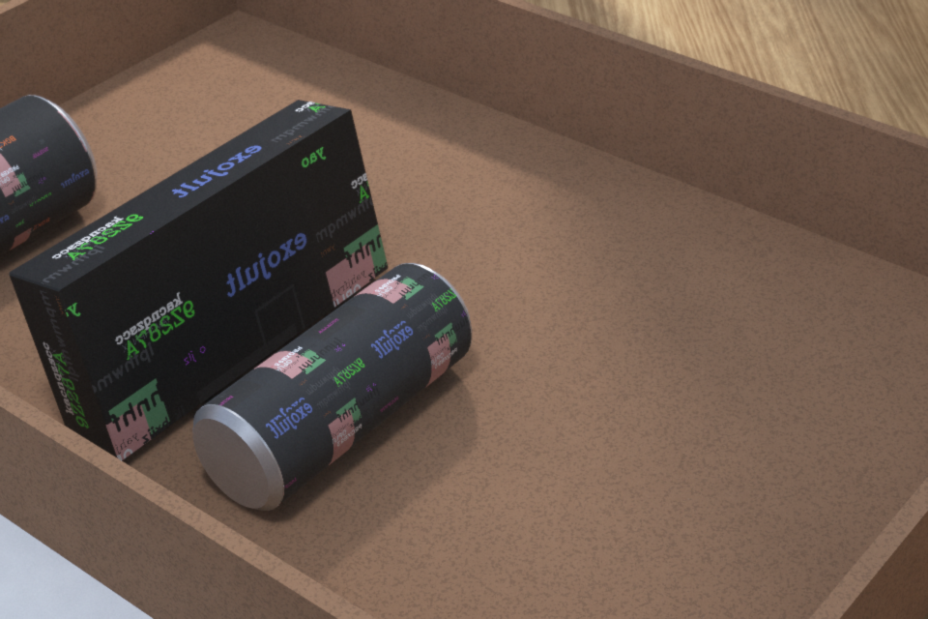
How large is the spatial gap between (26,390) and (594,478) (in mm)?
273

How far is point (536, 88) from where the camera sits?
3.070ft

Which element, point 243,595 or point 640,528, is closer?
point 243,595

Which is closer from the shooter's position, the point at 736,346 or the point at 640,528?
the point at 640,528

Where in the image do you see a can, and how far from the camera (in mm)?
[331, 386], 699 mm

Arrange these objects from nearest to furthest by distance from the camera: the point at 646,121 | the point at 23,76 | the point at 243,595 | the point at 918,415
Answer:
the point at 243,595 < the point at 918,415 < the point at 646,121 < the point at 23,76

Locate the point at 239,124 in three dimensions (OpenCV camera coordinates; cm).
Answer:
(-13.2, -10.9, 96.2)

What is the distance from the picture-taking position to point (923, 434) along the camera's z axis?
2.402 ft

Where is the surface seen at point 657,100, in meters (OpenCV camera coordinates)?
(0.104, -0.112, 0.881)

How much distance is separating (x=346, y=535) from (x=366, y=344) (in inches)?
3.28

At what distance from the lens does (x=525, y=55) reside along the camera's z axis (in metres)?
0.928

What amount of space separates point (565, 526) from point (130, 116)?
1.387ft

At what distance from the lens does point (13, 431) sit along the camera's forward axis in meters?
0.661

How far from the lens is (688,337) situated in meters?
0.792

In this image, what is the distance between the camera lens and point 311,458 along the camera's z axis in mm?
691

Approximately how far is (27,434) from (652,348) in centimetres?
29.7

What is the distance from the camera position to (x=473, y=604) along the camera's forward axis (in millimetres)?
661

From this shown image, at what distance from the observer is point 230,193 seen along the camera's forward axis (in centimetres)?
74.0
